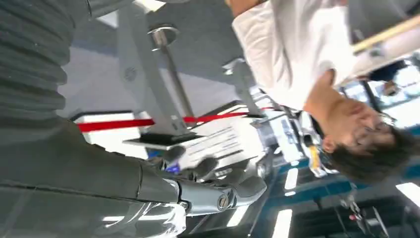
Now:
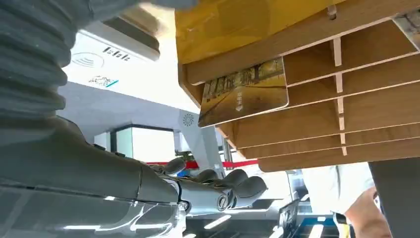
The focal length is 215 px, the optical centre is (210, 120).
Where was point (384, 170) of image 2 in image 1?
out of view
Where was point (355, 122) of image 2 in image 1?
out of view
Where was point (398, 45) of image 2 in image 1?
out of view
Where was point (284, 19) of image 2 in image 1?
out of view
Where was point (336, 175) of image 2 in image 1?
[290, 64]
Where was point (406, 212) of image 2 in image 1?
out of view
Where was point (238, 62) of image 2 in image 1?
out of view
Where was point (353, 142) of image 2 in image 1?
out of view
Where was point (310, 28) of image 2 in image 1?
out of view
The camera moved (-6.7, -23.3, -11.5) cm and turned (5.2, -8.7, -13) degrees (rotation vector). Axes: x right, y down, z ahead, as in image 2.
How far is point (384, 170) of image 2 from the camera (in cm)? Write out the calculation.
Match in image 1: out of view, so can't triangulate
Depth by eye ≈ 24.5 cm
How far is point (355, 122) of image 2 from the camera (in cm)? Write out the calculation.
Match in image 1: out of view, so can't triangulate
Depth by eye ≈ 18.5 cm
